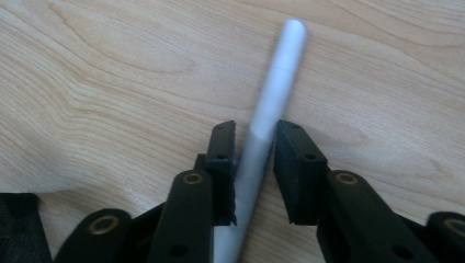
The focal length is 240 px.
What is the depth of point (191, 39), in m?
0.129
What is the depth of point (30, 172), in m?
0.118
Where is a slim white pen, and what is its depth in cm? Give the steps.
Position in the image: (272, 93)
Edge pixels: (246, 138), (271, 145)
Span in pixels = √((271 - 246)² + (145 - 138)²) = 26 px
Real span ≈ 1.0 cm
Distance from the camera = focal length · real span / span in pixels = 240 · 1.0 / 26 = 9.2 cm
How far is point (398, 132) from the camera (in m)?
0.111
